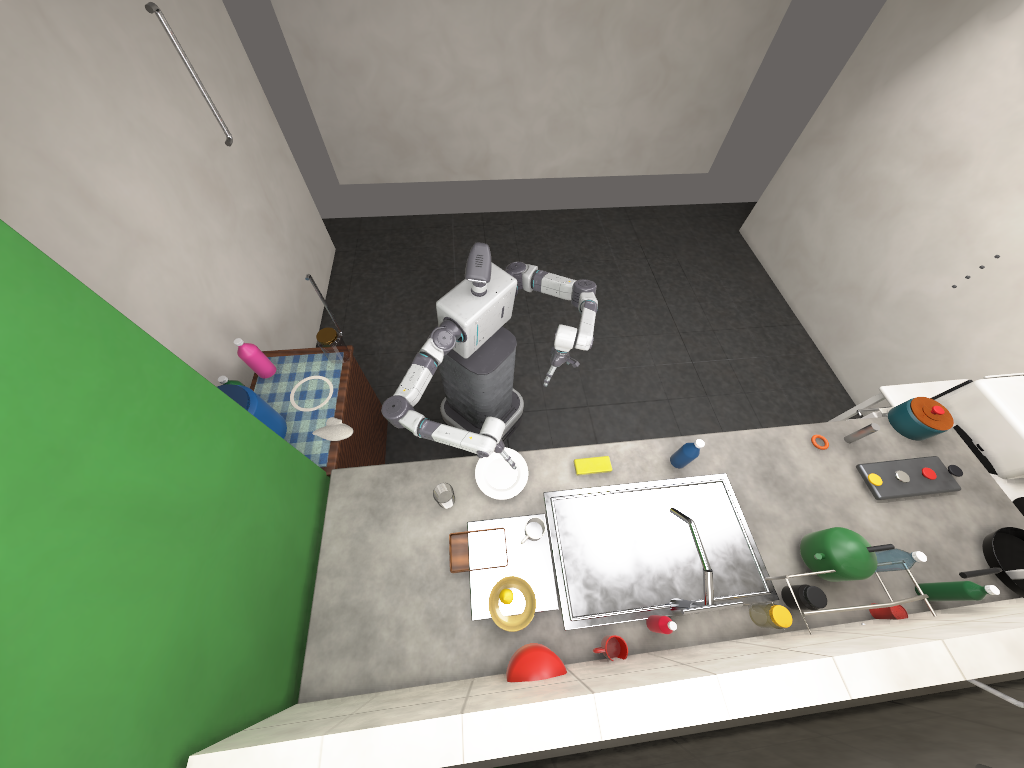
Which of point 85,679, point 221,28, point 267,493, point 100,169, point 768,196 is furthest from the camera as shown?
point 768,196

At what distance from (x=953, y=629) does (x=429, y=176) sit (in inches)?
194.68

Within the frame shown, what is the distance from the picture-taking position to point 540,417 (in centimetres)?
273.9

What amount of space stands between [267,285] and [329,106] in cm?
237.3

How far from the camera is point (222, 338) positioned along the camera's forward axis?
191.2 cm

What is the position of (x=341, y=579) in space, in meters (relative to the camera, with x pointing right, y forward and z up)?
(-0.635, 1.365, -0.728)

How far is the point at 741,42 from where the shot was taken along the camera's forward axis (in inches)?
137.07

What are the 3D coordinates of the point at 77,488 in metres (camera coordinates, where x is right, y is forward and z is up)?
(-0.743, 0.627, -0.179)

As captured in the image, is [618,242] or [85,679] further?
[618,242]

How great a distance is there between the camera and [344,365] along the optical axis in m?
1.89

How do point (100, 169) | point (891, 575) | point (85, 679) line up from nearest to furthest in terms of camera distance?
point (85, 679)
point (100, 169)
point (891, 575)

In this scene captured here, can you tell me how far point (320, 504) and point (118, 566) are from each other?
2.796 feet

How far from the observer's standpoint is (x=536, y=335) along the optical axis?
3.14m

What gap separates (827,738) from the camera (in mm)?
1608

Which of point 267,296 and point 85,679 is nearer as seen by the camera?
point 85,679

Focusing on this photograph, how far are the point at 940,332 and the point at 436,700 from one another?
134.61 inches

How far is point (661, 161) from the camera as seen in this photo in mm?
4375

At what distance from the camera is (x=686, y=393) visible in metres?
2.89

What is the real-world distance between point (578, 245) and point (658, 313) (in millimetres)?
1112

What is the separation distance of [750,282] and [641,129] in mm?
2083

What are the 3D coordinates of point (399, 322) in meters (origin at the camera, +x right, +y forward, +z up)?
(-0.972, 3.167, 0.532)

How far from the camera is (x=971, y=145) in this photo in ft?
6.93

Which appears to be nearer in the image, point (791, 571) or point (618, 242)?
point (791, 571)
